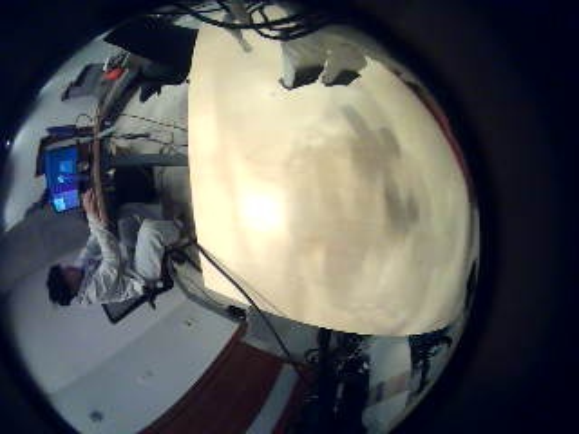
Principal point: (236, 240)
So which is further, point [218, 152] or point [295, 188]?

Point [218, 152]

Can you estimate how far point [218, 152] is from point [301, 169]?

Roughly 0.112 m

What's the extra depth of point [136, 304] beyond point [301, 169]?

Roughly 0.737 m

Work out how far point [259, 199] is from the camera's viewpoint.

Roughly 0.162 m

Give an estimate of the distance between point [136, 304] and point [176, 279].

Roughly 0.958 m

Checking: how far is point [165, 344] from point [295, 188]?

Roughly 1.716 m

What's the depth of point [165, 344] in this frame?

Roughly 1.099 m

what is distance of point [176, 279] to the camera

Roughly 1.816 m

